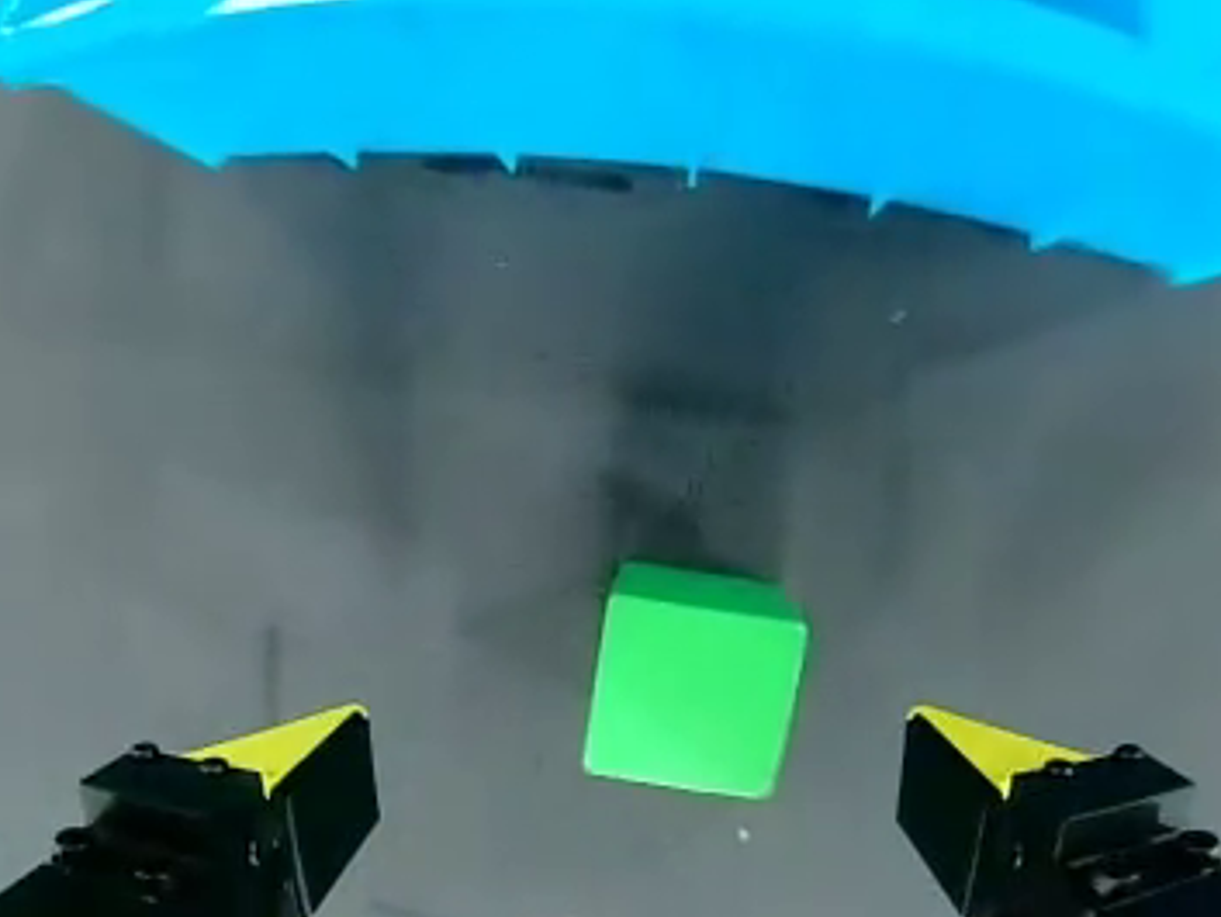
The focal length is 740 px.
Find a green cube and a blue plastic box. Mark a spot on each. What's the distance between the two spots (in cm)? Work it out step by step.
Green cube: at (696, 679), depth ≈ 10.2 cm
Blue plastic box: at (634, 112), depth ≈ 10.2 cm
Difference across the image ≈ 8.5 cm
Depth difference = 10.2 − 10.2 = 0.0 cm
Straight-line distance = √(difference across the image² + depth difference²) = √(8.5² + 0.0²) = 8.5 cm
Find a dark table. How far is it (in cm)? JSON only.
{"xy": [46, 455], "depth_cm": 13.9}
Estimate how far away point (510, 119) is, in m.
0.11
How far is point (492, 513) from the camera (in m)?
0.13
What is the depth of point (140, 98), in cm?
8.9
